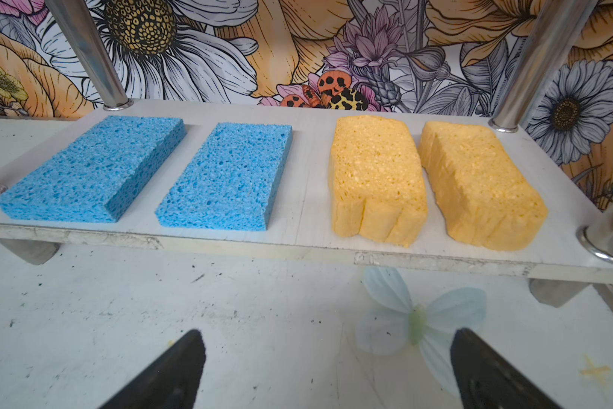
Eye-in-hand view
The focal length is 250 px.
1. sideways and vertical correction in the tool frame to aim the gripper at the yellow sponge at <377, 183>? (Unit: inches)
1.3 in to the right, then 0.9 in up
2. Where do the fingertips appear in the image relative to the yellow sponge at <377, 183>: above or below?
below
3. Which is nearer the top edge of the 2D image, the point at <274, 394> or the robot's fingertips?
the robot's fingertips
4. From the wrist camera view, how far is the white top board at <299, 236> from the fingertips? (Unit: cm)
about 8.6 cm
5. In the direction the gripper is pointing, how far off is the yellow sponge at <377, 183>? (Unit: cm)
about 8.8 cm
